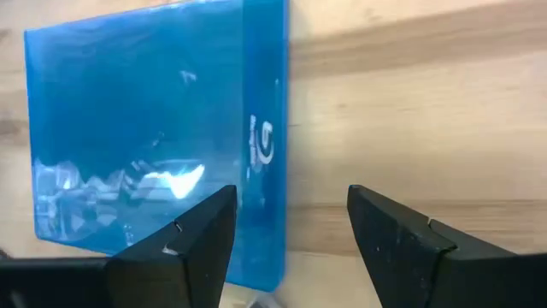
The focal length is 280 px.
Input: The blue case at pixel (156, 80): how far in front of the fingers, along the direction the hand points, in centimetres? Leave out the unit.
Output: 5.9
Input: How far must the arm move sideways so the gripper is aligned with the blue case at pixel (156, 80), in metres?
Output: left: 0.074
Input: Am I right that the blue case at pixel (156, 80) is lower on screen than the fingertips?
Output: no
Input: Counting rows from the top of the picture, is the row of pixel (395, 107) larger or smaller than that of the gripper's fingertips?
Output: smaller
